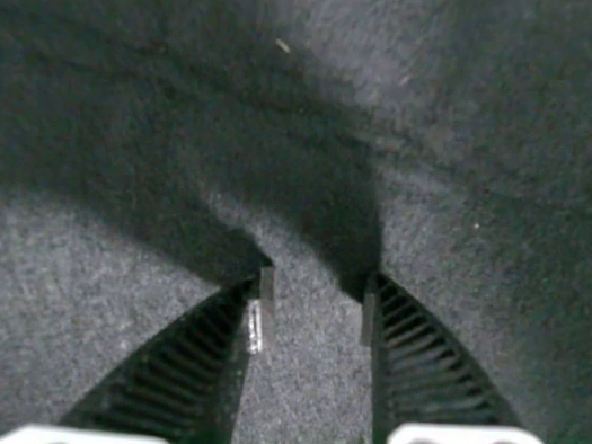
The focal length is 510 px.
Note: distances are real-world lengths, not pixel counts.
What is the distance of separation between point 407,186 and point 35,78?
0.288ft

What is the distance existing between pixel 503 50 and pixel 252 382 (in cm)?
11.5

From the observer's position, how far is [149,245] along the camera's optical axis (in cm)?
13.2

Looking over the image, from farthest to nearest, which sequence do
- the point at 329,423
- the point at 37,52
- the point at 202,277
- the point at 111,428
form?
1. the point at 329,423
2. the point at 202,277
3. the point at 37,52
4. the point at 111,428

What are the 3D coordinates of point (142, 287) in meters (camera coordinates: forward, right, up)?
(0.138, -0.041, -0.018)

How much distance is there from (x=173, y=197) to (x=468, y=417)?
3.21 inches

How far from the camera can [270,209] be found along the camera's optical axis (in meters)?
0.129

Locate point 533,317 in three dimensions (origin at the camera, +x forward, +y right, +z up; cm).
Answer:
(13.3, 6.3, -2.5)

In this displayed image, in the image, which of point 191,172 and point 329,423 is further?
point 329,423

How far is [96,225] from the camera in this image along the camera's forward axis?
0.425 feet

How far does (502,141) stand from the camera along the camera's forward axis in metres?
0.119

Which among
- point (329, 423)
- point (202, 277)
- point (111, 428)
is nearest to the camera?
point (111, 428)

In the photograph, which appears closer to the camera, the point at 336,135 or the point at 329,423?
the point at 336,135

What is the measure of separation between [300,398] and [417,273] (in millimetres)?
57

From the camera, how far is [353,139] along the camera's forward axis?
12.1cm

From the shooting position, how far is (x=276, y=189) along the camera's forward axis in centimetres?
12.6

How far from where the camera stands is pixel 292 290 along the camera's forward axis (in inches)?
5.49

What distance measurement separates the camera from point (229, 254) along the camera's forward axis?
0.134 meters

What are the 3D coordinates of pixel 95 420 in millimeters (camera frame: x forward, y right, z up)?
(82, -32, -32)

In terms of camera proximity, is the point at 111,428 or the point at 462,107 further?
the point at 462,107

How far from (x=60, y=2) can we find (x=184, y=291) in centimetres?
7.4

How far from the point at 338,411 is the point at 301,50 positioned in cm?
11.1

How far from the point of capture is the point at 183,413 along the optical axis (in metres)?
0.088
